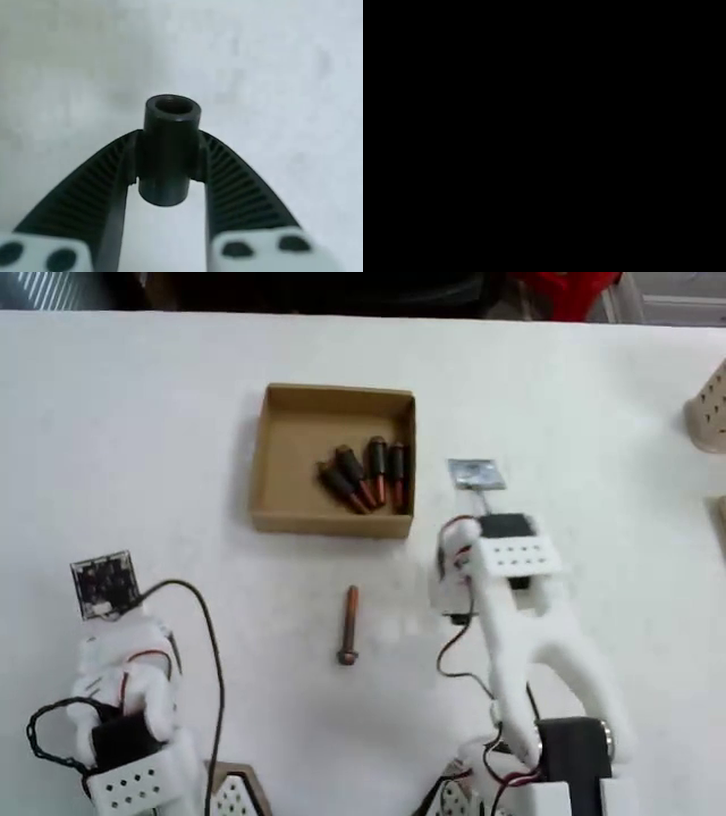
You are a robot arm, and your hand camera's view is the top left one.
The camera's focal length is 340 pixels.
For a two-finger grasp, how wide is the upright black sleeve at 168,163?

It's about 0.021 m across.

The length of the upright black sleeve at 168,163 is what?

It's about 0.040 m long.

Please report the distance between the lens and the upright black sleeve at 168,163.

I'd say 0.116 m.

